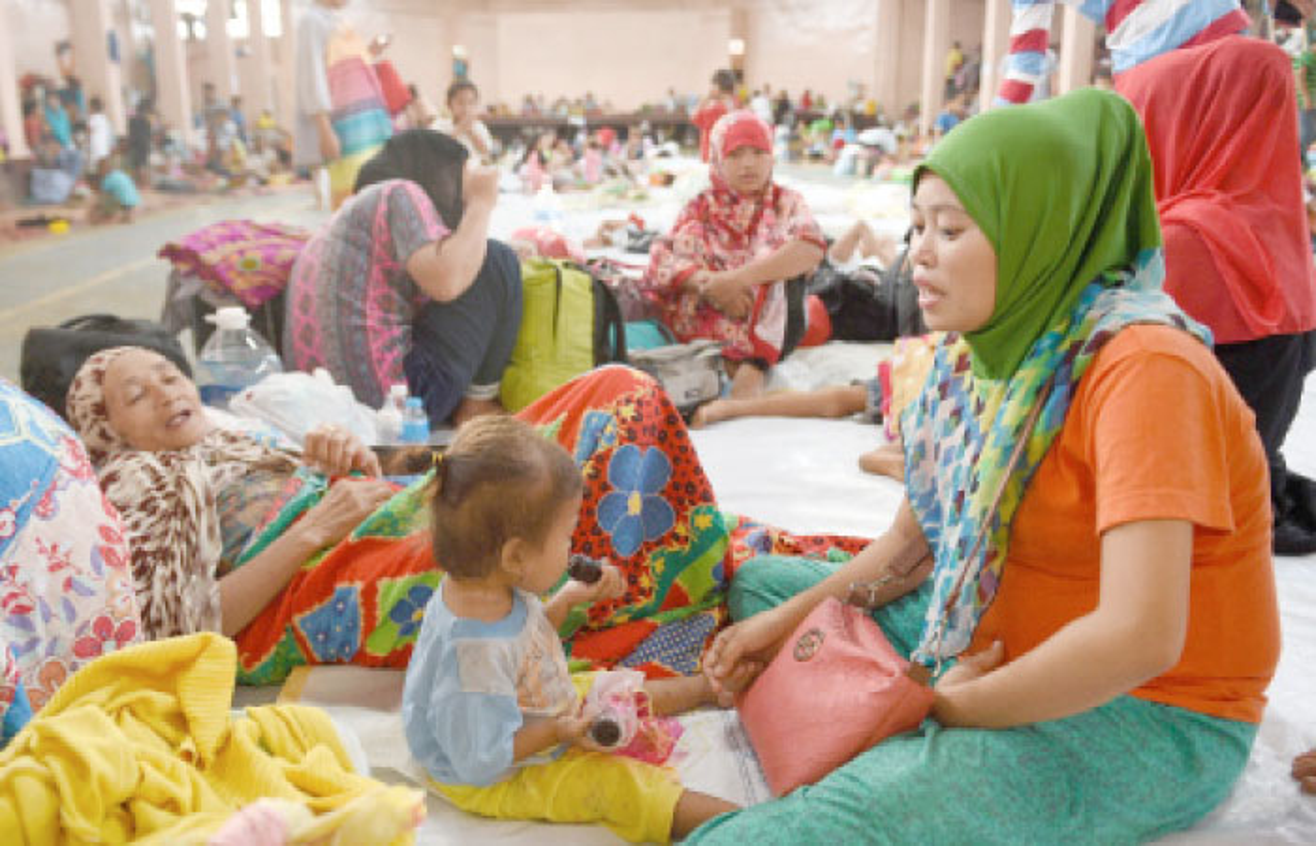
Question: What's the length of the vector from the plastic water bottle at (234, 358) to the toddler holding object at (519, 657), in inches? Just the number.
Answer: 59.8

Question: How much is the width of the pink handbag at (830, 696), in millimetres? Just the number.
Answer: 200

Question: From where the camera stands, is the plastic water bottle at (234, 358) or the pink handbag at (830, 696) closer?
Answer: pink handbag

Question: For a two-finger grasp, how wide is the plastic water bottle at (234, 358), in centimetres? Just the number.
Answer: 16.7

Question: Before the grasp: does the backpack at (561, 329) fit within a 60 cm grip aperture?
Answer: Yes.

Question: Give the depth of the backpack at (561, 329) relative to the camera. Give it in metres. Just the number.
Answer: 3.377

